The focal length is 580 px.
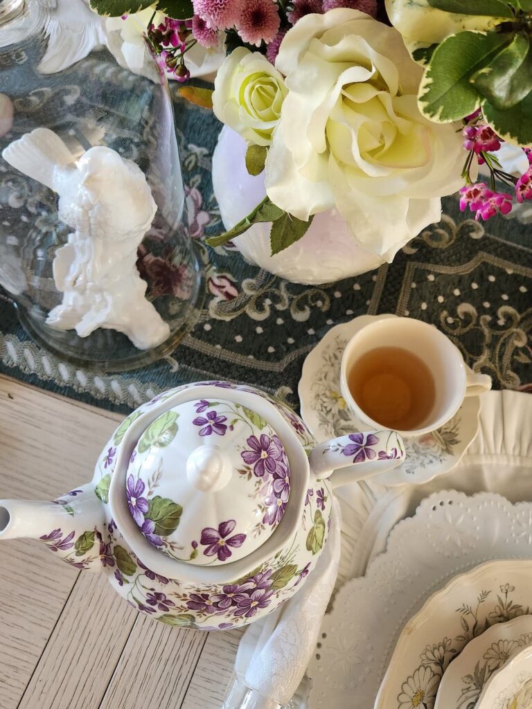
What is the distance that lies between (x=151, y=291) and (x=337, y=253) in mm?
225

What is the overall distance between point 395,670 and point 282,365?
304 millimetres

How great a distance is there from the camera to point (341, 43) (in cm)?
29

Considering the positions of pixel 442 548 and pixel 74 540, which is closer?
pixel 74 540

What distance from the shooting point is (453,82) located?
0.27m

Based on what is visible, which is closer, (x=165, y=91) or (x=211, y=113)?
(x=165, y=91)

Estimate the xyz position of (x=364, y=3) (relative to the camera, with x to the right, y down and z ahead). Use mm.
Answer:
(53, -188, 311)

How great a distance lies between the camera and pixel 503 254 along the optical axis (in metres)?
0.69

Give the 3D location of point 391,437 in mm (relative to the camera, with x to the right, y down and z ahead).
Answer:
(87, 57, 401)

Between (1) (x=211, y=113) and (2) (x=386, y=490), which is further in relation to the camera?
(1) (x=211, y=113)

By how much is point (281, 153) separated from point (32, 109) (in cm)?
27

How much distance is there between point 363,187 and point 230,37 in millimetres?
146

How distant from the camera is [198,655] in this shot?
526 mm

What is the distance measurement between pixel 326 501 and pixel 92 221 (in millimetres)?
289

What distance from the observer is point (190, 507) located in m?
0.36

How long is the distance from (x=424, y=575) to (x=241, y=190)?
0.39m

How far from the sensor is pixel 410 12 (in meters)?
0.28

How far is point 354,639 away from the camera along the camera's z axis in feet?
1.69

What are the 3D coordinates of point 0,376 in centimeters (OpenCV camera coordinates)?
(-28, 2, 61)

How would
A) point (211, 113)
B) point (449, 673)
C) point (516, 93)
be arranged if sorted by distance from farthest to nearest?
point (211, 113), point (449, 673), point (516, 93)

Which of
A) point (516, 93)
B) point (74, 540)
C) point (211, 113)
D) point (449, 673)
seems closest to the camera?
point (516, 93)

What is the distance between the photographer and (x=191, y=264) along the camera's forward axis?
65 cm

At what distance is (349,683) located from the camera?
50cm
